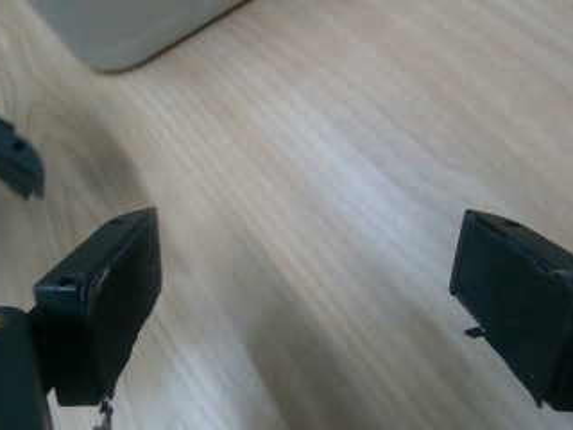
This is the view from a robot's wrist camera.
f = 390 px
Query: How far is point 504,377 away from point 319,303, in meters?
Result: 0.056 m
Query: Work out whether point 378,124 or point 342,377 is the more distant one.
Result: point 378,124
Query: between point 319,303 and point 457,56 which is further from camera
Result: point 457,56
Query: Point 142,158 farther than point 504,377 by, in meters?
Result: 0.055 m
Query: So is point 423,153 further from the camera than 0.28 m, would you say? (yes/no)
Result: no
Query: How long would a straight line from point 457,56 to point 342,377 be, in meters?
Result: 0.139 m
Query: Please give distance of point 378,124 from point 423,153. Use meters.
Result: 0.022 m
